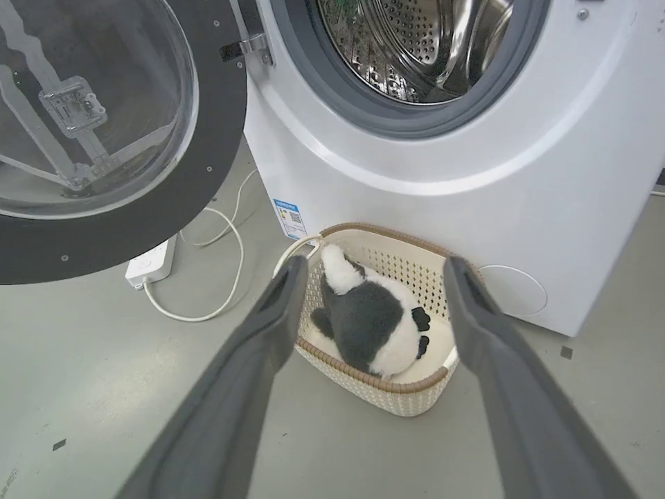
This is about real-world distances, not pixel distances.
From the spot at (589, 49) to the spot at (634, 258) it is 51.4 cm.
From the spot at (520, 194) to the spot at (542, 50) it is 15.2 cm.
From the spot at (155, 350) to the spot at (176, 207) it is 32.7 cm.
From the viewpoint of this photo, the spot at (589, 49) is 27.4 cm away.
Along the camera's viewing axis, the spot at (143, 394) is 62.0 cm out.
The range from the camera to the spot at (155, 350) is 68.5 cm.
